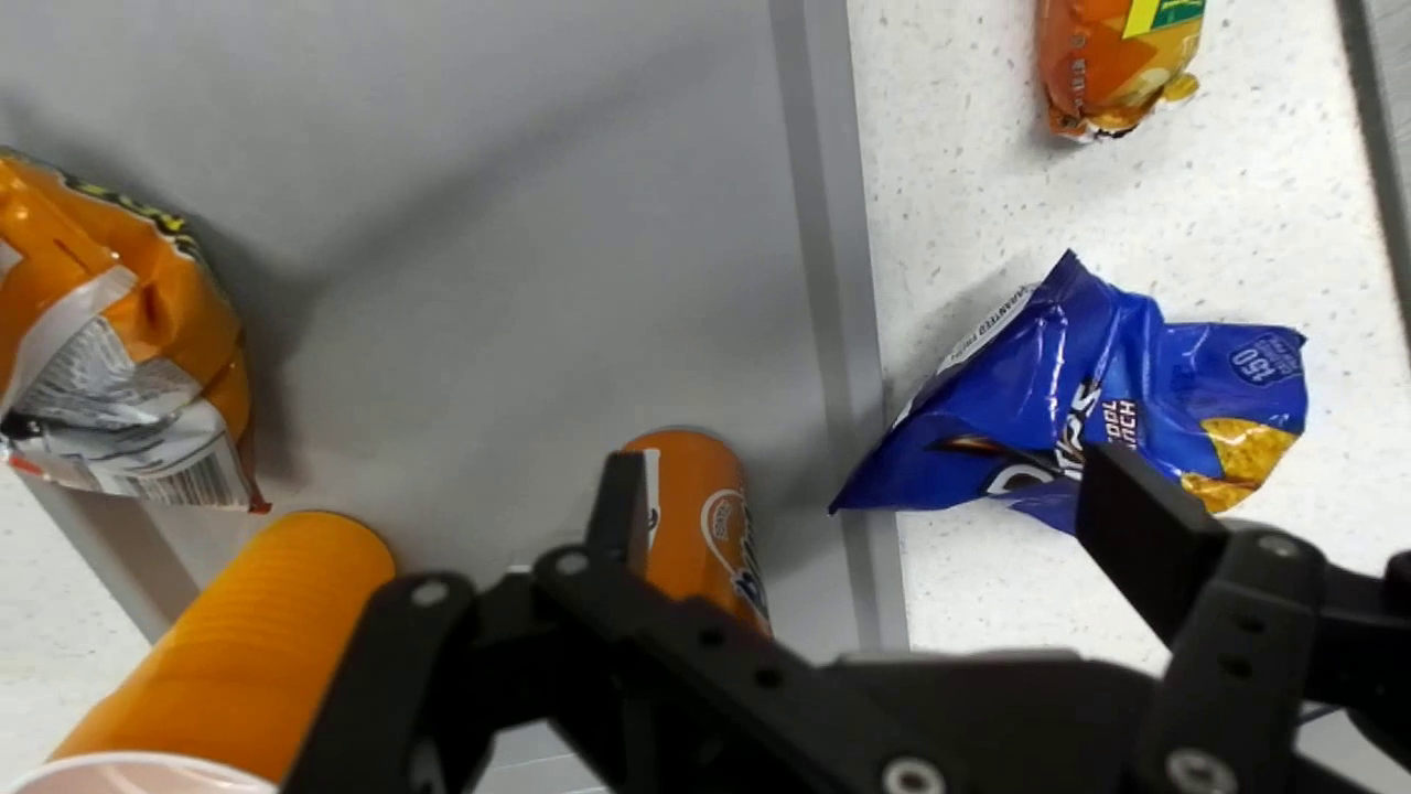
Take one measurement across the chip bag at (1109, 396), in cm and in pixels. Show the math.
Real span ≈ 12.4 cm
Opposite edges: (930, 379), (1306, 415)
Span in the image = √((1306 - 930)² + (415 - 379)²) = 378 px
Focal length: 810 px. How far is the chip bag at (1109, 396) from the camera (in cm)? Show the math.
Distance from the camera = focal length · real span / span in the image = 810 · 12.4 / 378 = 26.6 cm
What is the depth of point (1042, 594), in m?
0.366
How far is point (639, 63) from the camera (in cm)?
24.3
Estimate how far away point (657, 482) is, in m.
0.275
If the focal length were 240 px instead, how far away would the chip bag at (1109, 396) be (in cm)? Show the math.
Distance from the camera = focal length · real span / span in the image = 240 · 12.4 / 378 = 7.9 cm
